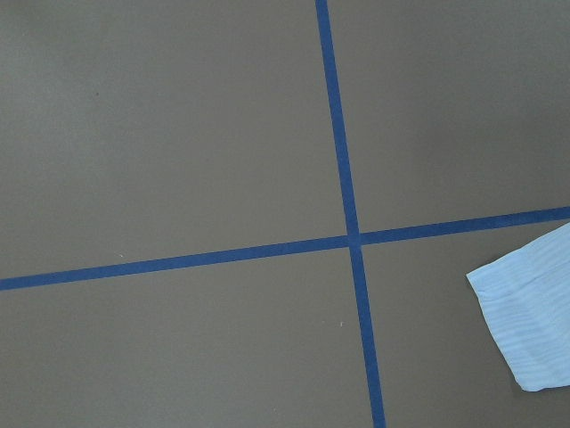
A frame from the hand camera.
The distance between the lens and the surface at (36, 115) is 37.4 centimetres.
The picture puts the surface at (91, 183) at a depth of 36.7 centimetres.
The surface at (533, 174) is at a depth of 33.3 centimetres.
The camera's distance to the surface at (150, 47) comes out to 36.7 centimetres.
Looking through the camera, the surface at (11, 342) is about 36.7 centimetres away.
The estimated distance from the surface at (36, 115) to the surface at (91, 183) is 8.3 centimetres.
